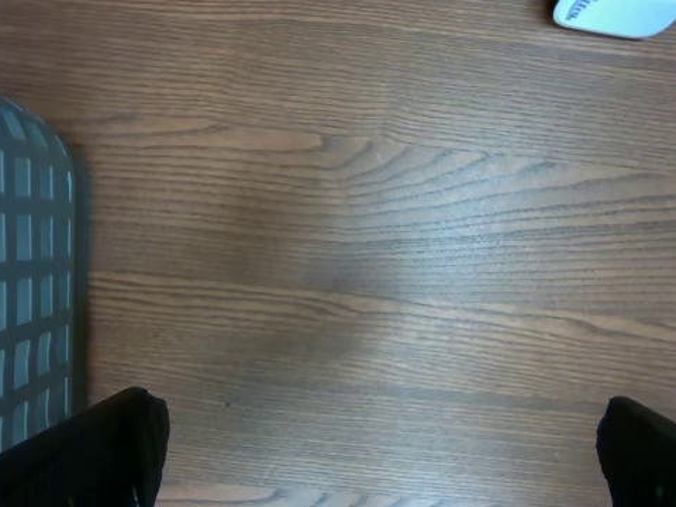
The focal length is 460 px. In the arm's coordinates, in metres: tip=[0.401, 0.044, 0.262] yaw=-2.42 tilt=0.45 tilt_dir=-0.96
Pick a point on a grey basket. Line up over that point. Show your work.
Grey basket: at (6, 210)
Spot straight below the gripper: (359, 293)
Gap right in the picture ≈ -0.188 m
Gap up in the picture ≈ 0.054 m
Picture right, in the arm's axes = (cos(yaw), sin(yaw)) = (cos(-2.42), sin(-2.42)) = (-0.751, -0.661)
Picture up, in the arm's axes = (-sin(yaw), cos(yaw)) = (0.661, -0.751)
Move = gap right * picture right + gap up * picture up = -0.188 * (-0.751, -0.661) + 0.054 * (0.661, -0.751) = (0.177, 0.084) m
Target = tip + move = (0.401, 0.044) + (0.177, 0.084) = (0.578, 0.128) m
Distance to move = sqrt(0.177^2 + 0.084^2) = 0.196 m
Lined up to begin with (within 0.02 m)? 0.196 >= 0.02, so no
